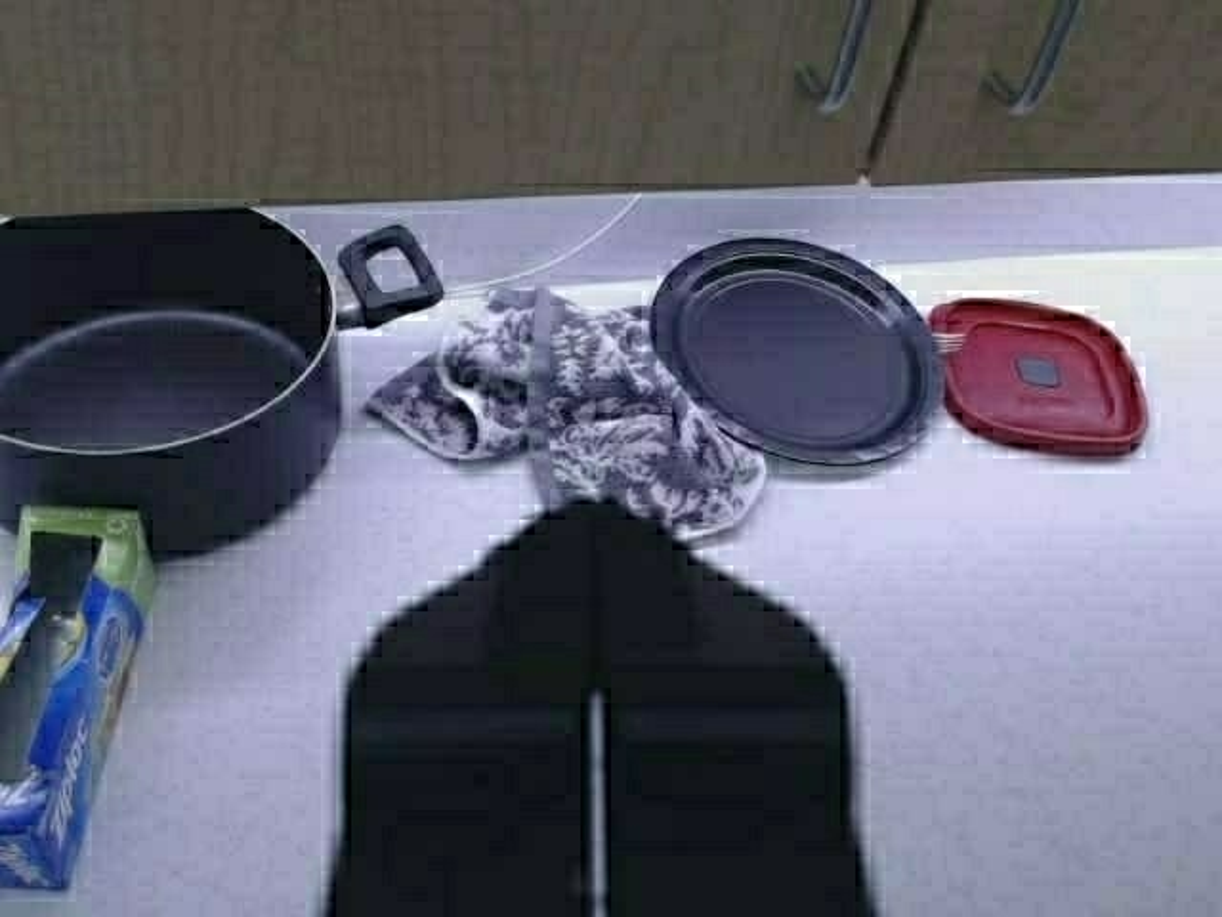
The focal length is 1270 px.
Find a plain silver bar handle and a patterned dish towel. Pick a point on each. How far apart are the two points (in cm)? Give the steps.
Plain silver bar handle: at (1024, 100), depth ≈ 49.9 cm
Patterned dish towel: at (548, 381), depth ≈ 81.2 cm
Gap across the image ≈ 21.8 cm
Depth gap = 81.2 − 49.9 = 31.3 cm
Distance = √(gap across the image² + depth gap²) = √(21.8² + 31.3²) = 38.1 cm
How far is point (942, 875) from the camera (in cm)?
66.1
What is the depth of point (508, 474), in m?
0.811
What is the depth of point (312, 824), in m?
0.638
